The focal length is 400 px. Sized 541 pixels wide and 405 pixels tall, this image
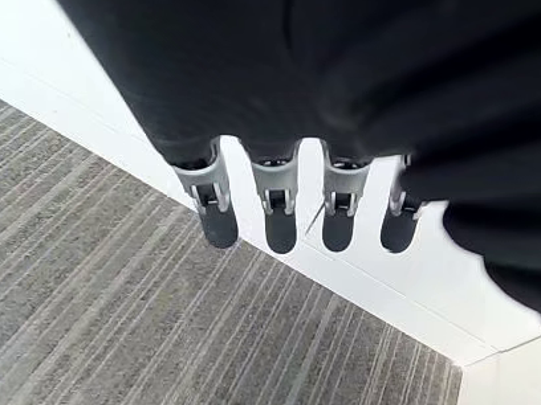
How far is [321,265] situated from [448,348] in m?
0.273

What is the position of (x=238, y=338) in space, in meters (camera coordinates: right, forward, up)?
(-0.050, 0.594, -0.202)

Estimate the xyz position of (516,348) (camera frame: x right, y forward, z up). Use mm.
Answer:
(379, 561, -225)

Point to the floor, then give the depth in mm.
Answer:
[49, 358], 517 mm

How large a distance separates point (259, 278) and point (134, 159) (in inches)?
10.74

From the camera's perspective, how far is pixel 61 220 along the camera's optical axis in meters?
0.627

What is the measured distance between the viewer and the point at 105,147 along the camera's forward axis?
2.277 ft

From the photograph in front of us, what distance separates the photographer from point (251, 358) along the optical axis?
0.580 m

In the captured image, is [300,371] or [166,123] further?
[300,371]

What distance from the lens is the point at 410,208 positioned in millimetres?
147

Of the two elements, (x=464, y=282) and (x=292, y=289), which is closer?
(x=464, y=282)

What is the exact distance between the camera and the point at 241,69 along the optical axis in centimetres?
7.3

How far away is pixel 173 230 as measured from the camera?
0.670 metres

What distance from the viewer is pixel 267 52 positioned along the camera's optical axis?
0.224 ft

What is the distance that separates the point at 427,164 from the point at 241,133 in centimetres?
4.0

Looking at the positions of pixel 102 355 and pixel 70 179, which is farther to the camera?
pixel 70 179

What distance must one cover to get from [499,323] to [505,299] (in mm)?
67

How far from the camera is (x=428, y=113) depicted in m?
0.060
